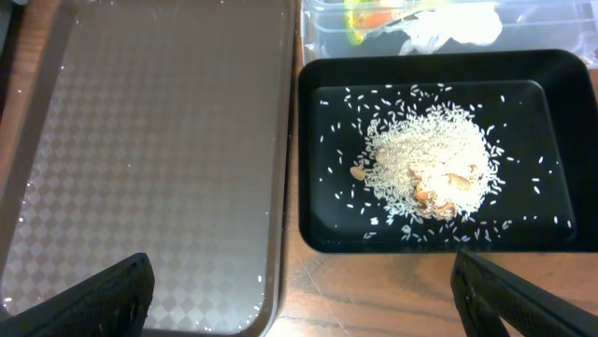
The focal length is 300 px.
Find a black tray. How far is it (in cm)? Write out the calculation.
Position in the image: (547, 111)
Opposite edges: (447, 55), (449, 251)
Size in the image = sqrt((449 - 447)^2 + (251 - 55)^2) = 196 px
True size: about 19.0 cm
Depth = focal length * true size / size in the image = 300 * 19.0 / 196 = 29.1 cm
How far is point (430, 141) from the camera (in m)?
0.310
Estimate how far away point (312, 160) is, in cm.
31.7
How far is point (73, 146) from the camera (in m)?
0.340
